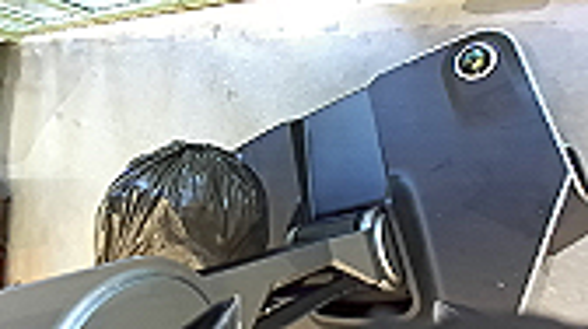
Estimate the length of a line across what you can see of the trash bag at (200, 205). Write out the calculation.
Physical size ≈ 20.4 cm
Edges: (108, 199), (265, 210)
Size in the image = √((265 - 108)² + (210 - 199)²) = 157 px
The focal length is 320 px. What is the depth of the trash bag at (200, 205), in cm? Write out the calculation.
Distance from the camera = focal length · physical size / size in the image = 320 · 20.4 / 157 = 41.6 cm
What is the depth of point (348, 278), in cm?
40.0
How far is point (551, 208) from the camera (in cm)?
38.3
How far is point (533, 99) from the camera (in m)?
0.395
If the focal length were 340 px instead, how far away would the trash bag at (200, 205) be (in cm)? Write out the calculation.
Distance from the camera = focal length · physical size / size in the image = 340 · 20.4 / 157 = 44.2 cm
